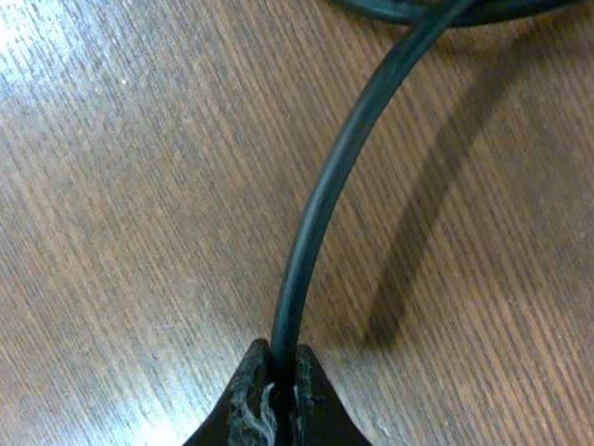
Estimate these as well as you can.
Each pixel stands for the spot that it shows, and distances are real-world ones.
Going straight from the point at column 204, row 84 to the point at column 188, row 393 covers 8 centimetres.
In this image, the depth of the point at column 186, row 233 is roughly 11 centimetres.
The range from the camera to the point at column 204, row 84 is 10 centimetres.
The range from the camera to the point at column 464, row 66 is 10 centimetres.
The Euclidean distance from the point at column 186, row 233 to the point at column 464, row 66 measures 8 centimetres.
